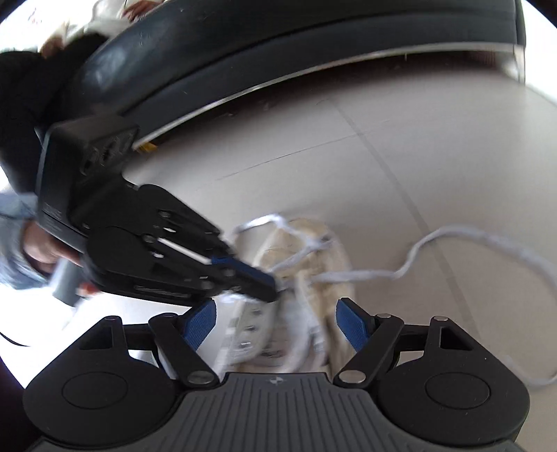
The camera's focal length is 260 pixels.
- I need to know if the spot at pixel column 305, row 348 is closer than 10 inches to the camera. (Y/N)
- Y
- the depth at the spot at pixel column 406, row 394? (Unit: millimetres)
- 48 millimetres
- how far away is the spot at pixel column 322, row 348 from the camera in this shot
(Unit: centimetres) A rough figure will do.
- 19 centimetres
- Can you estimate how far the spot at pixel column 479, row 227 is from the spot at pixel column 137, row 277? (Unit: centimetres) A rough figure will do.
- 33 centimetres
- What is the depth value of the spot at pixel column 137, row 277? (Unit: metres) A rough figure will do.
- 0.13 metres
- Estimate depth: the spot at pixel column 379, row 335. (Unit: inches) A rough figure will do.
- 3 inches
